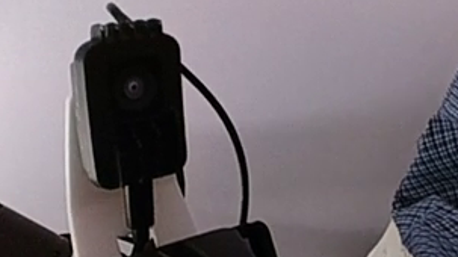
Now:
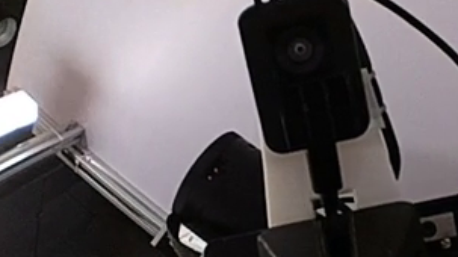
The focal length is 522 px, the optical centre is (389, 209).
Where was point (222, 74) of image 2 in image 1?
out of view
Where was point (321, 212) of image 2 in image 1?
moved
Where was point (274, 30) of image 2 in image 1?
moved
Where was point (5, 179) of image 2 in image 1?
out of view
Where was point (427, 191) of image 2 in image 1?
[184, 196]
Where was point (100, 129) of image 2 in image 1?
out of view
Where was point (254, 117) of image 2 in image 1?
[15, 169]
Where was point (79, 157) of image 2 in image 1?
out of view
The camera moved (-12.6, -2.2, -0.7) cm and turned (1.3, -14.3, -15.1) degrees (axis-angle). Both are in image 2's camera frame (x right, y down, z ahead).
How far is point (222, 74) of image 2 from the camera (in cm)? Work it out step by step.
In image 1: out of view, so can't triangulate
Depth by eye ≈ 63.6 cm
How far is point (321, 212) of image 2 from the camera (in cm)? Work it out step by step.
In image 1: it moved, so can't triangulate
Depth by eye ≈ 18.6 cm
